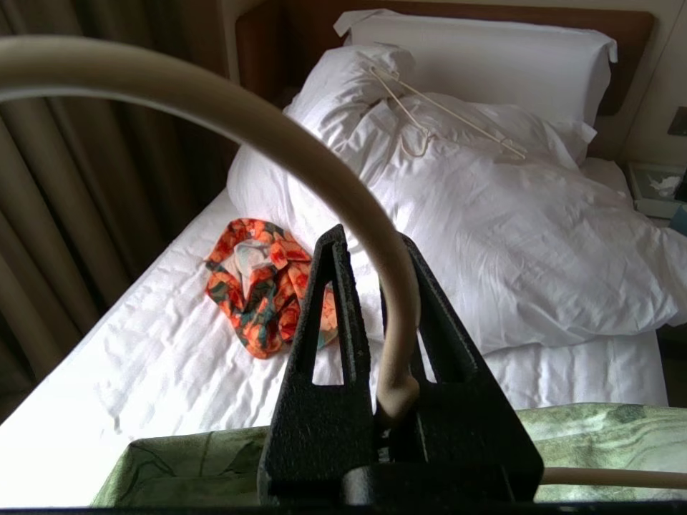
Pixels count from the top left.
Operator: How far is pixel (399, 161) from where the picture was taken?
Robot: 37.1 in
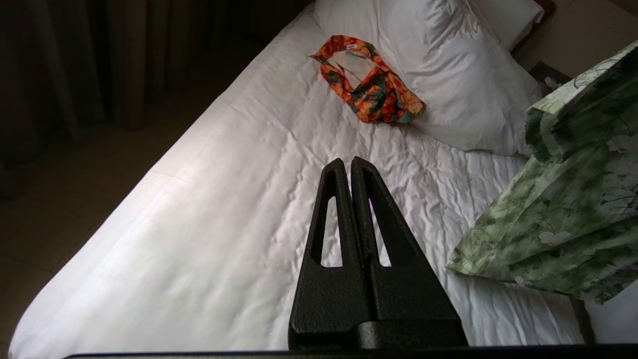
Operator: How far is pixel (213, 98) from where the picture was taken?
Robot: 66.4 in
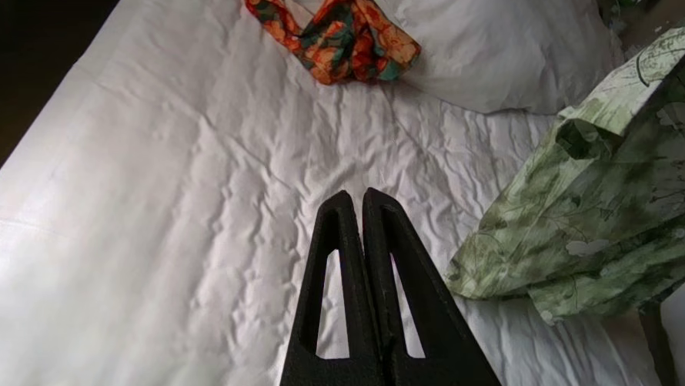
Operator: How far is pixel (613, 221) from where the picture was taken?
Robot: 22.8 in
